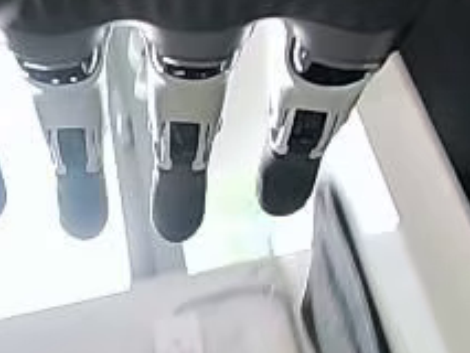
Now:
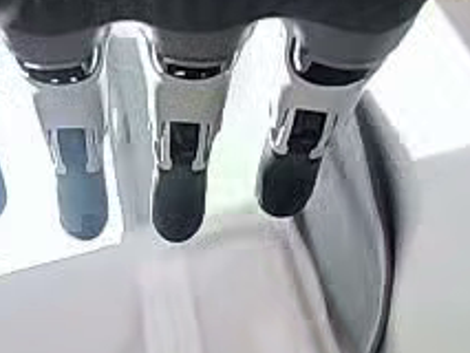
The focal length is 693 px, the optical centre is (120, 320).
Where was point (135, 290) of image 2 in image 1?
[149, 342]
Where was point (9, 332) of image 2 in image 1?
out of view
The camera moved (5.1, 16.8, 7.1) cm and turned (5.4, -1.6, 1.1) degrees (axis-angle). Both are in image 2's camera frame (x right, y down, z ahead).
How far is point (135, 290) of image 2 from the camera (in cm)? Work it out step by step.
Same point in image 1: (149, 342)
Lens distortion: small
Corrected for the turn = (149, 342) rotated by (-5.4, 1.6, -1.1) degrees = (170, 407)
Disparity in y = 407 - 290 = 117 px
Pixels from centre = 407 - 320 = 87 px
Depth = (focal length × move down - pixels from centre × move ahead) / disparity = (693 × 16.8 - 87 × 7.1) / 117 = (11642.4 - 617.7) / 117 = 11024.7 / 117 = 94.2 cm
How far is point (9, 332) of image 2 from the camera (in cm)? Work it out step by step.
Same point in image 1: out of view, so can't triangulate
Depth by eye ≈ 95.6 cm
